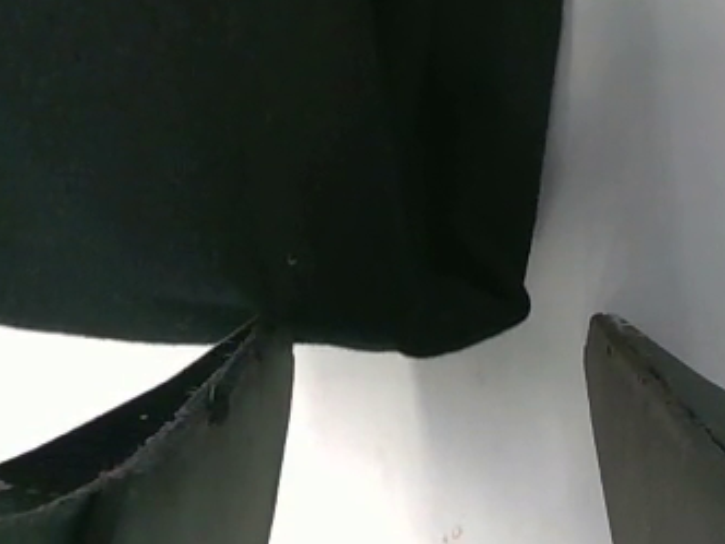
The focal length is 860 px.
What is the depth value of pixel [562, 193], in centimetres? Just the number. 15.3
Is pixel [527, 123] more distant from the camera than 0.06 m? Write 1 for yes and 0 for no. 1
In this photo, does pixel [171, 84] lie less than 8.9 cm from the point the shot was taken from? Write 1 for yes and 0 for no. 0
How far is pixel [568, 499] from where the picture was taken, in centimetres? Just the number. 16.2
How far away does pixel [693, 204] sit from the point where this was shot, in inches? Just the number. 5.5
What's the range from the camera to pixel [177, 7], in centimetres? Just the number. 12.9
